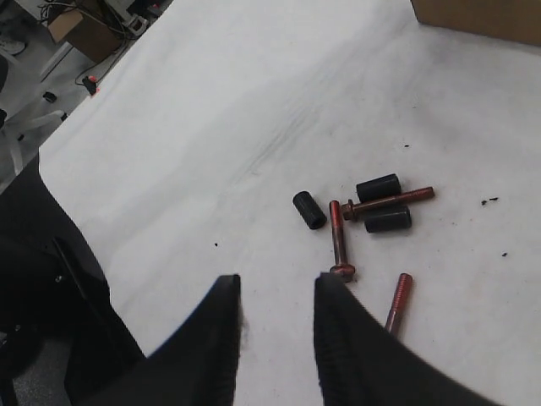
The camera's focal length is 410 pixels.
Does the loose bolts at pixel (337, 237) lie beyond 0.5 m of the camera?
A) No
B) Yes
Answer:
A
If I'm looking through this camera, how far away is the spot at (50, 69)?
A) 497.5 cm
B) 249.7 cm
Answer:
B
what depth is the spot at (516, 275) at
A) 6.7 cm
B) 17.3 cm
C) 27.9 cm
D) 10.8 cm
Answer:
C
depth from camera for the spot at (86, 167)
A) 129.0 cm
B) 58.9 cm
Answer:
B
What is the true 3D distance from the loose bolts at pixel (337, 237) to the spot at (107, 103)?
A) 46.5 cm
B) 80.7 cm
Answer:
A
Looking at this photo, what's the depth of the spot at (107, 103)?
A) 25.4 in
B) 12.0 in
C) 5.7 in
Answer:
A
